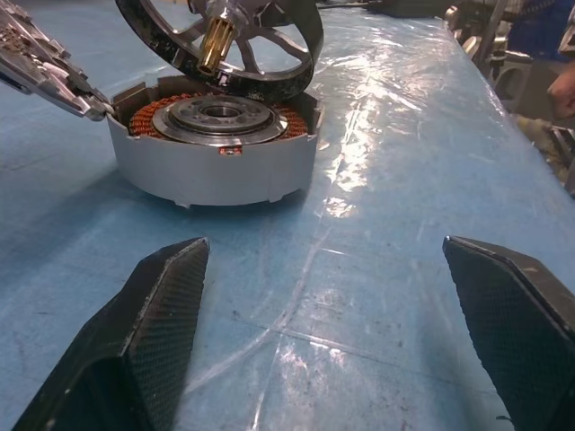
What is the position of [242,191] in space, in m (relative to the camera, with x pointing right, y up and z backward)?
(-0.018, 0.010, -0.132)

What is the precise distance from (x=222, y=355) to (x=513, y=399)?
0.068 metres

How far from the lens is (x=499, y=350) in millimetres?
76

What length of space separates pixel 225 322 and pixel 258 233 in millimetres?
41

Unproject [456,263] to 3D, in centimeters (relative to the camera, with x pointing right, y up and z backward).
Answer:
(4.5, -1.2, -9.5)

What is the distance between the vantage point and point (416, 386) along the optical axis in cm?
9.2

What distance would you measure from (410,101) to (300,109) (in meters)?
0.148

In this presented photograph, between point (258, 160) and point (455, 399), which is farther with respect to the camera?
point (258, 160)

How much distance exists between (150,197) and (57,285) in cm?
5.2

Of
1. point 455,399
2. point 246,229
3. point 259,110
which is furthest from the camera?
point 259,110

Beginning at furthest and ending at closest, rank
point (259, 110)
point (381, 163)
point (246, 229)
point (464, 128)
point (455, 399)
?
point (464, 128)
point (381, 163)
point (259, 110)
point (246, 229)
point (455, 399)

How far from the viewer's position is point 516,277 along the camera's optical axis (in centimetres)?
7.1

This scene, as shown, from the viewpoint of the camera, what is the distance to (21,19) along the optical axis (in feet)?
0.402

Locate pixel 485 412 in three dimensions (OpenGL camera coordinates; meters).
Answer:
(0.049, -0.049, -0.088)

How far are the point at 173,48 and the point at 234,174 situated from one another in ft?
0.232

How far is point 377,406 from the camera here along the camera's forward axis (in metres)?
0.087

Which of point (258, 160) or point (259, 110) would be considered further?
point (259, 110)

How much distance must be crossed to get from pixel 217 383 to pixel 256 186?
0.071 m

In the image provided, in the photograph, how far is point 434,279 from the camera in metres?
0.124

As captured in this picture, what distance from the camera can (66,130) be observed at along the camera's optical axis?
183 millimetres

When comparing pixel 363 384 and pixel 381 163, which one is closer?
pixel 363 384

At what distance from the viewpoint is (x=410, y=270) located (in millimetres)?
127

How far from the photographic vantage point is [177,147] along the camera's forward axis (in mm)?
119
